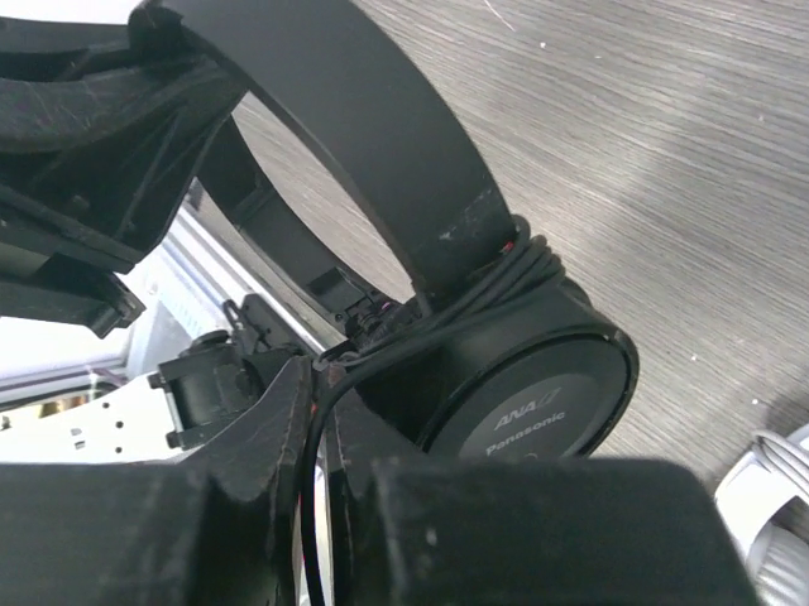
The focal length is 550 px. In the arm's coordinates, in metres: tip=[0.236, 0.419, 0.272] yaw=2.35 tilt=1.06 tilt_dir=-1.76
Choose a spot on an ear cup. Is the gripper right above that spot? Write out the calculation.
Ear cup: at (779, 562)
Where the gripper would land: (618, 316)
Error right in the picture ≈ 0.085 m
Error up in the picture ≈ -0.101 m
Picture right, in the arm's axes = (cos(yaw), sin(yaw)) = (cos(2.35), sin(2.35)) = (-0.703, 0.711)
Picture up, in the arm's axes = (-sin(yaw), cos(yaw)) = (-0.711, -0.703)
Move = error right × picture right + error up × picture up = 0.085 × (-0.703, 0.711) + (-0.101) × (-0.711, -0.703) = (0.012, 0.131) m
Target = tip + move = (0.236, 0.419) + (0.012, 0.131) = (0.248, 0.550) m
Distance to move = √(0.012² + 0.131²) = 0.132 m
Lined up (within 0.02 m)? 0.132 ≥ 0.02, so no
